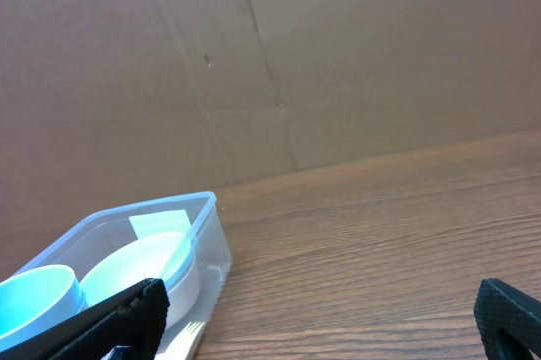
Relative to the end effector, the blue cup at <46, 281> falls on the left.
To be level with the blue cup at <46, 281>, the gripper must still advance 5.3 in.
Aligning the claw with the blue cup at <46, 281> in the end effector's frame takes 8.9 in to the left and 4.7 in down.
